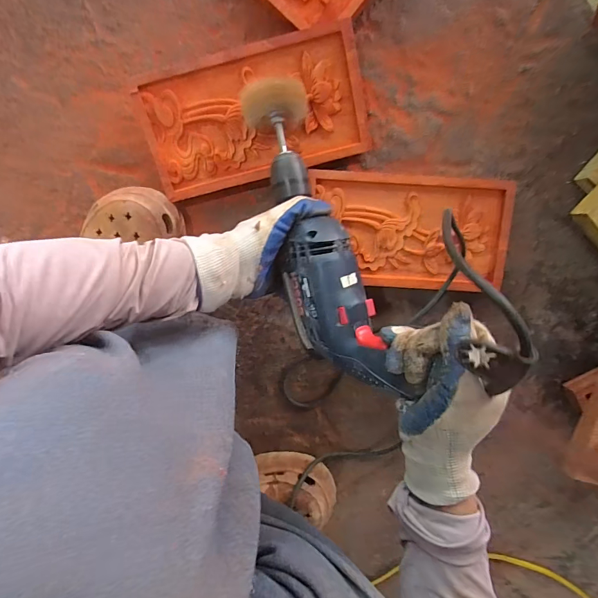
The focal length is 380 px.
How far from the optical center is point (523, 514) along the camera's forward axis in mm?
569

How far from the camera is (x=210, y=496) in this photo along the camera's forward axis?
143 mm

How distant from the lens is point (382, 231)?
464 millimetres

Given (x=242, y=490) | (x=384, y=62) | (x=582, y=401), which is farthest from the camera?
(x=582, y=401)

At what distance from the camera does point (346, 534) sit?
572 mm

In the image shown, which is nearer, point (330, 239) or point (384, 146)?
point (330, 239)

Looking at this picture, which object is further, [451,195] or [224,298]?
[451,195]

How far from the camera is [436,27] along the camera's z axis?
1.445 ft

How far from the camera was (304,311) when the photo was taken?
0.38 meters

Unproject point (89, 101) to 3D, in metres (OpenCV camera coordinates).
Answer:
(-0.257, -0.242, 0.463)

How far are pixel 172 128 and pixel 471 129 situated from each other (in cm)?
35.6

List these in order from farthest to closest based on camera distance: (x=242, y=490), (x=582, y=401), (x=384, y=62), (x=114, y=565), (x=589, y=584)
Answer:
(x=589, y=584) > (x=582, y=401) > (x=384, y=62) > (x=242, y=490) > (x=114, y=565)

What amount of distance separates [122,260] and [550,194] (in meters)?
0.50

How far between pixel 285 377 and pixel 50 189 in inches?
15.30

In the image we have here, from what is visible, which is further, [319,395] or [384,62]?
[319,395]

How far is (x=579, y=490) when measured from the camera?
543mm

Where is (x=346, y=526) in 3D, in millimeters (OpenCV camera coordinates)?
(72, 347, 575)

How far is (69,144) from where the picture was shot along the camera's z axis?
0.47 meters

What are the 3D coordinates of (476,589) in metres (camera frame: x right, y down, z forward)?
(0.130, 0.213, 0.278)

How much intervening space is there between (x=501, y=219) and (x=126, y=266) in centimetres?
42.0

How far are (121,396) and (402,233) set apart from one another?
38.3 centimetres

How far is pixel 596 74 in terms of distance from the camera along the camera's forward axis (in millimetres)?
443

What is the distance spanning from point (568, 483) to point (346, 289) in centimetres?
47.0
